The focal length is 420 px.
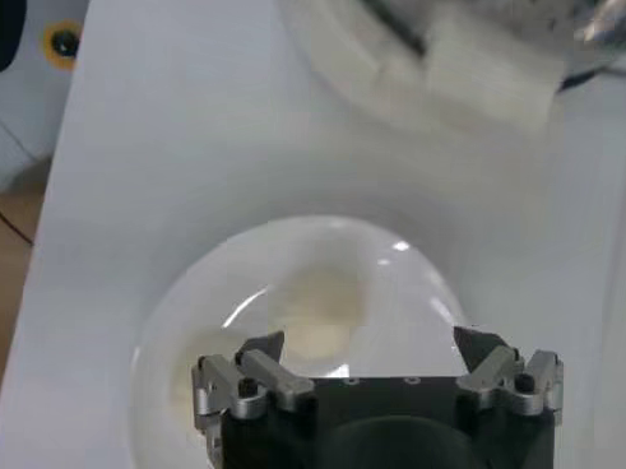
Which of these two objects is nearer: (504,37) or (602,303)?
(504,37)

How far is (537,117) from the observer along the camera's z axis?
0.752 feet

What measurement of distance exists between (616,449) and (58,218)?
610 mm

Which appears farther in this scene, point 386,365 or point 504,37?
point 386,365

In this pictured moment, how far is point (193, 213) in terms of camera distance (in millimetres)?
376

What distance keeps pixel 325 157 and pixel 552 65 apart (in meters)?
0.22

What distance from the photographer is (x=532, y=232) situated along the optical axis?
0.45m

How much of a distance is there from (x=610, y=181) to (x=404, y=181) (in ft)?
0.89

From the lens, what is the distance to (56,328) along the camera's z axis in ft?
1.16

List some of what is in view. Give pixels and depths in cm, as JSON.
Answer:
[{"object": "baozi", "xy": [318, 312], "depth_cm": 39.2}, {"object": "plate", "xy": [413, 298], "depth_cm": 40.0}]

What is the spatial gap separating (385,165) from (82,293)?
0.951ft

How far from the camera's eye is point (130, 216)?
14.42 inches

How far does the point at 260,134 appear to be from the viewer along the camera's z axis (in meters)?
0.39

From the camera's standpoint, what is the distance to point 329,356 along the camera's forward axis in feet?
1.30

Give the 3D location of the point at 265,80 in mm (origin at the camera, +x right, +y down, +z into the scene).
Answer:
(-42, -140, 390)

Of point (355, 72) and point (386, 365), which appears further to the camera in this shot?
point (386, 365)

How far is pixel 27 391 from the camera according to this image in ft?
1.15

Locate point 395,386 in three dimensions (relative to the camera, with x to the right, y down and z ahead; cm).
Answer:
(3.2, 5.8, 15.6)
